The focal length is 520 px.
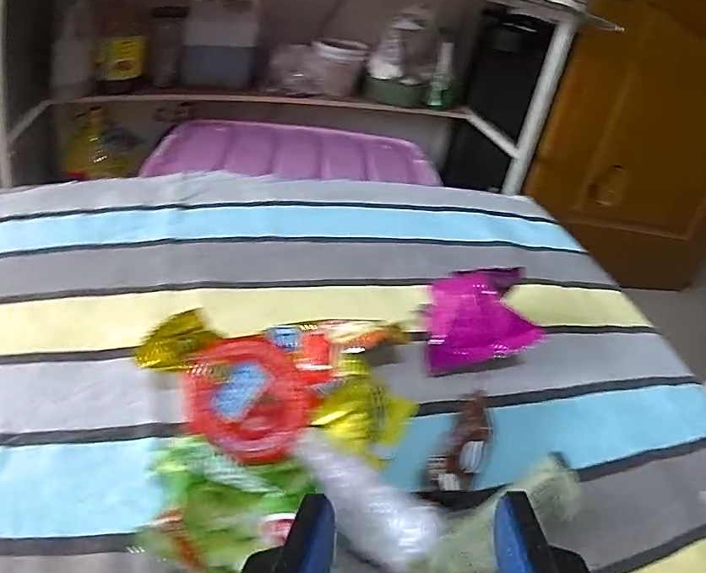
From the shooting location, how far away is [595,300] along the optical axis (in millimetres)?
354

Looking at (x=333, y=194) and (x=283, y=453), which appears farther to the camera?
(x=333, y=194)

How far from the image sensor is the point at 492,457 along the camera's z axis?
22.1 cm

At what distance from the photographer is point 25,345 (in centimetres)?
23.3

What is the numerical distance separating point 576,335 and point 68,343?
300 millimetres

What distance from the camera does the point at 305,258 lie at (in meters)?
0.33

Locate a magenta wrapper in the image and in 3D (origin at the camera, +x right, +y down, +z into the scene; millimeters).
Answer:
(475, 321), at (64, 18, 267)

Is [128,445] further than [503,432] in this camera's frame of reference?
No

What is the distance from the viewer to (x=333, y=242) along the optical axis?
358 millimetres

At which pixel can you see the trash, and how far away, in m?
(285,443), 0.182 m

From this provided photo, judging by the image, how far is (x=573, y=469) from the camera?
0.722 feet

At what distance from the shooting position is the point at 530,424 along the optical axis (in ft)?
0.79

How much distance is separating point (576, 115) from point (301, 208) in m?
0.95

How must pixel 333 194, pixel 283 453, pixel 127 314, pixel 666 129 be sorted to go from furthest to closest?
pixel 666 129, pixel 333 194, pixel 127 314, pixel 283 453

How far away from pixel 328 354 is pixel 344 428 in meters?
0.03

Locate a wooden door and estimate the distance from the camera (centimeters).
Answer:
(698, 46), 99.6 centimeters

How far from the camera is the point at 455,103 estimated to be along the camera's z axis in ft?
4.09

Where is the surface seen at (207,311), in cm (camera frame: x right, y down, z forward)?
(-7.9, 1.2, 27.5)

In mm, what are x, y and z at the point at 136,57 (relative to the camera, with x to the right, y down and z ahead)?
(-468, -502, 971)

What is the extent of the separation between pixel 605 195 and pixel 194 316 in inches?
50.34
